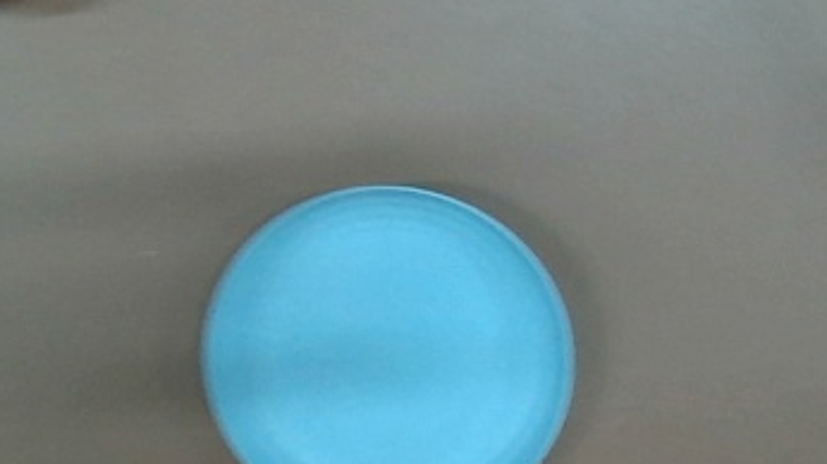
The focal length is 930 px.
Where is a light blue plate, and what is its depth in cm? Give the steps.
Pixel: (388, 359)
Edges: (201, 359), (574, 359)
Span in the image = 574 − 201 = 373 px
Actual span ≈ 20.6 cm
Depth = focal length × actual span ÷ span in the image = 930 × 20.6 ÷ 373 = 51.4 cm
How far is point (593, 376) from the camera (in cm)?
52.5
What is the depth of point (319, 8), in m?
0.47
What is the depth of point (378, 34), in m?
0.48
